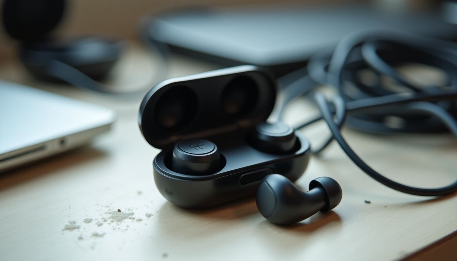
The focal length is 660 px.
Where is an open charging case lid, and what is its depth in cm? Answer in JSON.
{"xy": [207, 105], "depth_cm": 27.0}
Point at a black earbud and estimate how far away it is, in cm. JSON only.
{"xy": [295, 199], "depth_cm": 22.9}
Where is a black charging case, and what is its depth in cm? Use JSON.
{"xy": [220, 125], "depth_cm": 27.6}
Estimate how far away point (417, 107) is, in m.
0.310
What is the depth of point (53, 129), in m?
0.290
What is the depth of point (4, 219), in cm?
24.1
